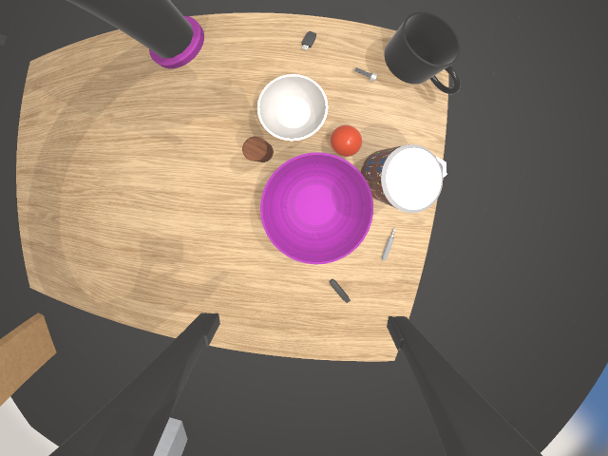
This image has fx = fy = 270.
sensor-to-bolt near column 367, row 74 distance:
32.8 cm
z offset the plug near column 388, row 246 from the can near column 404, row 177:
12.3 cm
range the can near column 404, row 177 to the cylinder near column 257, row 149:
16.4 cm
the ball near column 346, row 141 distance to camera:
31.7 cm
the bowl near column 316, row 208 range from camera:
37.5 cm
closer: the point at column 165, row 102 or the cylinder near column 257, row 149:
the cylinder near column 257, row 149
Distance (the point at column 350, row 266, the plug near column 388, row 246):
6.5 cm
